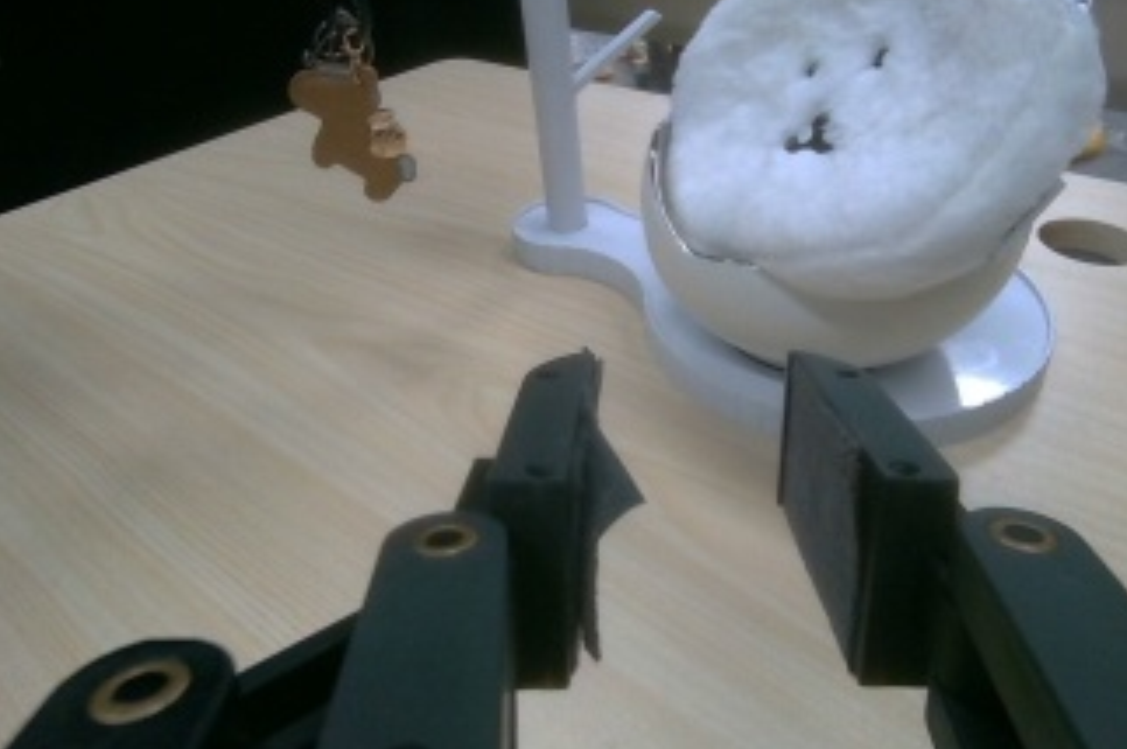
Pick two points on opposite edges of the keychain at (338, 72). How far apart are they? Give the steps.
Actual size ~ 3.3 cm
Edge pixels: (288, 88), (369, 64)
Size in pixels = sqrt((369 - 288)**2 + (88 - 64)**2) = 84 px
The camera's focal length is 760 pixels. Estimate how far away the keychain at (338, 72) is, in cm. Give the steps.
Distance = focal length * actual size / size in pixels = 760 * 3.3 / 84 = 29.9 cm
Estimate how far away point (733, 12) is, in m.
0.26
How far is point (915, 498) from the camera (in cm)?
7.2
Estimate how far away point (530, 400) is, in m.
0.09
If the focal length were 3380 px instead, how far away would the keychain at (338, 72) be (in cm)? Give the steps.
Distance = focal length * actual size / size in pixels = 3380 * 3.3 / 84 = 132.8 cm
